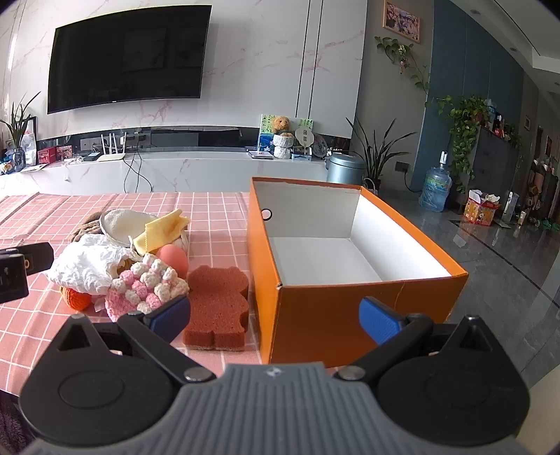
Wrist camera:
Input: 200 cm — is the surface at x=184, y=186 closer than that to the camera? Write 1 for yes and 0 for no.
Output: 1
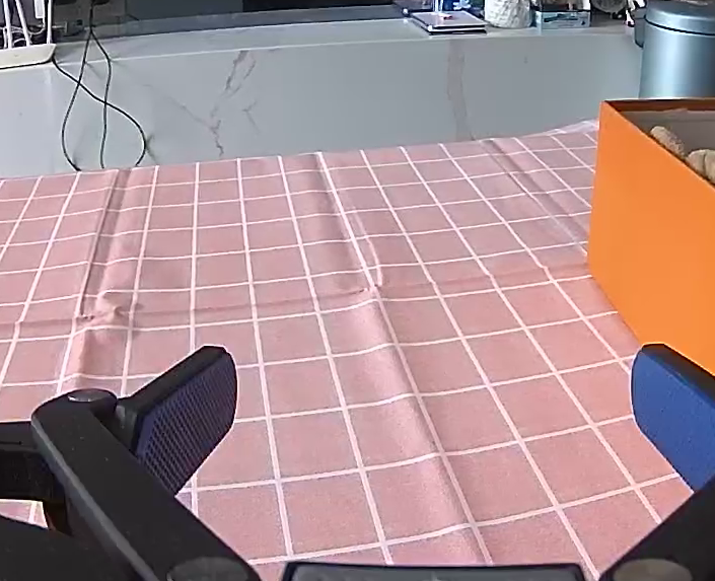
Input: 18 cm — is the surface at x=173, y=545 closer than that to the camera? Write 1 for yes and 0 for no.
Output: 1
